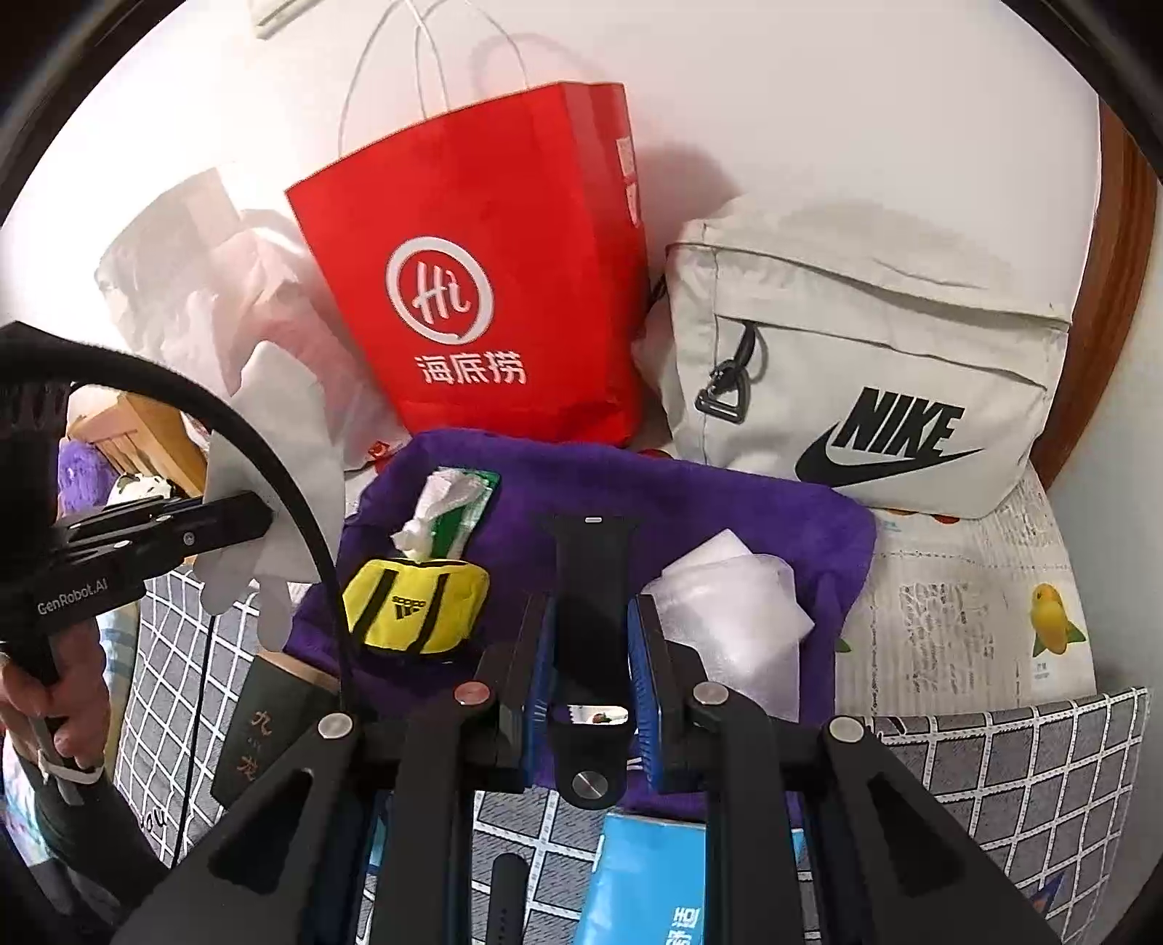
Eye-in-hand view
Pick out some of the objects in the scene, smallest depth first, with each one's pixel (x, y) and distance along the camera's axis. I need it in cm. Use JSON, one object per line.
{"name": "white plastic bag", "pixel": [742, 615], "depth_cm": 21.7}
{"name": "beige Nike bag", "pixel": [877, 356], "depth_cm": 22.1}
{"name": "red paper bag", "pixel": [486, 260], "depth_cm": 24.1}
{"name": "purple towel", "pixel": [827, 539], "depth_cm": 24.3}
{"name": "yellow Adidas pouch", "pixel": [429, 607], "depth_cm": 26.8}
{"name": "green tissue packet", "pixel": [452, 531], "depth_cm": 31.9}

